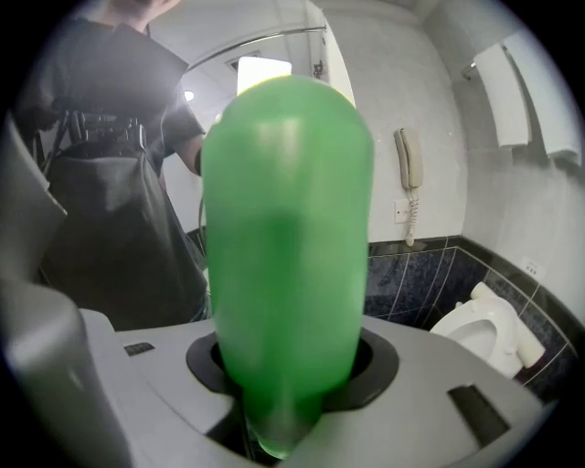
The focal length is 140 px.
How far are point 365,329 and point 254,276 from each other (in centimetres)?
6.5

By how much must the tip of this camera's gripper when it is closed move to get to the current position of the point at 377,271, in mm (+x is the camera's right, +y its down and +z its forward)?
(386, 105, 456)

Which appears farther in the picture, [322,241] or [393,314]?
[393,314]

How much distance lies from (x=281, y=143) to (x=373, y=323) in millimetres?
98

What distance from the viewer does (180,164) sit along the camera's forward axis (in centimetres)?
115.3

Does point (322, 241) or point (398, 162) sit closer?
point (322, 241)

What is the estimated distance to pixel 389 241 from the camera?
50.9 cm

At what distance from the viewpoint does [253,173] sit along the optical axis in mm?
44

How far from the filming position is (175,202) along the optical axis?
1203 millimetres

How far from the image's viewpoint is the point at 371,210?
482 millimetres

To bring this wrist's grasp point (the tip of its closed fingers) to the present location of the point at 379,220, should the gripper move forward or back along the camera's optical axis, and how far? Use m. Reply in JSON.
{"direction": "forward", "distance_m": 0.383}

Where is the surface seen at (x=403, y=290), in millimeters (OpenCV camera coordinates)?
(573, 281, 581)

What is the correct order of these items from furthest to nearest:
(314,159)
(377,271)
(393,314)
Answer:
(393,314) > (377,271) > (314,159)

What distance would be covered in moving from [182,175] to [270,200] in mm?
1812

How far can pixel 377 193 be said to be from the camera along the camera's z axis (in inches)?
17.98

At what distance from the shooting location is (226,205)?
0.158 feet

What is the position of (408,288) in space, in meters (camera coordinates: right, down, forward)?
(0.598, 0.272, 0.574)

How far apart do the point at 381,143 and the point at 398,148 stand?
6.5 cm

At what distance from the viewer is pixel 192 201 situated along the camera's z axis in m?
1.358

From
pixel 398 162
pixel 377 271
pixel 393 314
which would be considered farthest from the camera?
pixel 393 314

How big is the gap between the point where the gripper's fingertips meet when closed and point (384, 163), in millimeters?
560

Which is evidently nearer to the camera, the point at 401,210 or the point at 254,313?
the point at 254,313

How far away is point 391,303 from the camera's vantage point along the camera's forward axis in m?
0.617

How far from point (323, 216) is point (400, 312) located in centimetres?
97.1

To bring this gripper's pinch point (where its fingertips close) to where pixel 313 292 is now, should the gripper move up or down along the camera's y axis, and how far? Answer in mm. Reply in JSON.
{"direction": "up", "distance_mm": 33}

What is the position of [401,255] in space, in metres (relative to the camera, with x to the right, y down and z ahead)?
(0.482, 0.085, 0.521)

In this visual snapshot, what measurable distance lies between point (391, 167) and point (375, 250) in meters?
0.337
